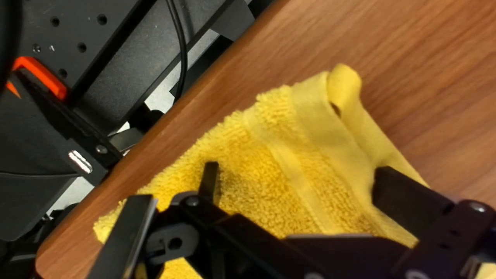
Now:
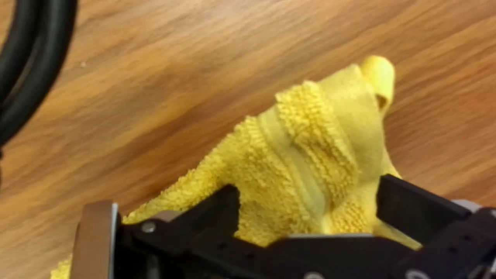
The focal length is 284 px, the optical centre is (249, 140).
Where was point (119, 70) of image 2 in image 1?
out of view
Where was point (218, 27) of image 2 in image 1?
out of view
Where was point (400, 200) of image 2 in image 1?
on the gripper
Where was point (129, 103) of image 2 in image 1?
out of view
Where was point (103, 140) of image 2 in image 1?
out of view
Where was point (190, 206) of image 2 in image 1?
on the gripper
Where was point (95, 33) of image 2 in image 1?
out of view
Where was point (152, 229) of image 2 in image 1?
on the gripper
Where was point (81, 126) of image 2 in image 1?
out of view
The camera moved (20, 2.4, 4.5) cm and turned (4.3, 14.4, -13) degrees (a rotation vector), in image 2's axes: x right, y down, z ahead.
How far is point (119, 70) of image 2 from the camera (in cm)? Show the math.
Match in image 1: out of view, so can't triangulate
Estimated depth: about 12.8 cm
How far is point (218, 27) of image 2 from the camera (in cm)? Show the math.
Match in image 1: out of view, so can't triangulate
Estimated depth: about 13.0 cm
